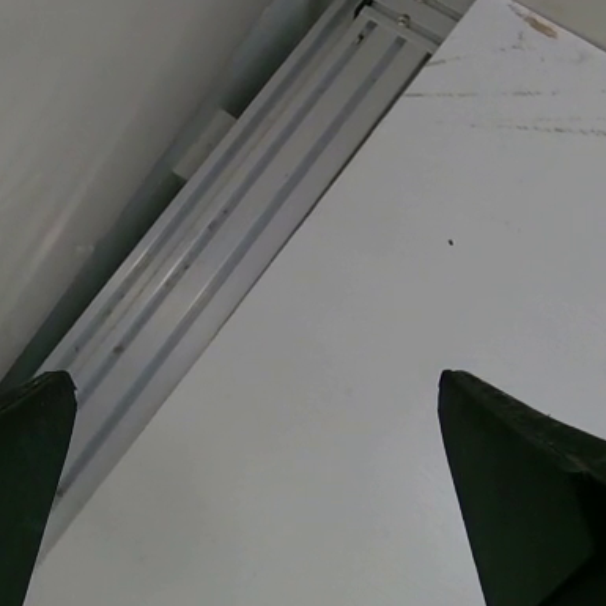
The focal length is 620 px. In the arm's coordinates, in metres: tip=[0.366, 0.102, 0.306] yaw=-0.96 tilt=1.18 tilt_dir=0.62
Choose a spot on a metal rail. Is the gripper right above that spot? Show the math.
Metal rail: at (240, 214)
Going straight down, the gripper lands at: (275, 461)
Error right in the image ≈ -0.028 m
Error up in the image ≈ 0.194 m
Image right, in the arm's axes = (cos(yaw), sin(yaw)) = (cos(-0.96), sin(-0.96)) = (0.574, -0.819)
Image up, in the arm's axes = (-sin(yaw), cos(yaw)) = (0.819, 0.574)
Move = error right × image right + error up × image up = -0.028 × (0.574, -0.819) + 0.194 × (0.819, 0.574) = (0.143, 0.134) m
Target = tip + move = (0.366, 0.102) + (0.143, 0.134) = (0.509, 0.236) m
Length of the move = √(0.143² + 0.134²) = 0.196 m
Lined up (within 0.02 m)? 0.196 ≥ 0.02, so no
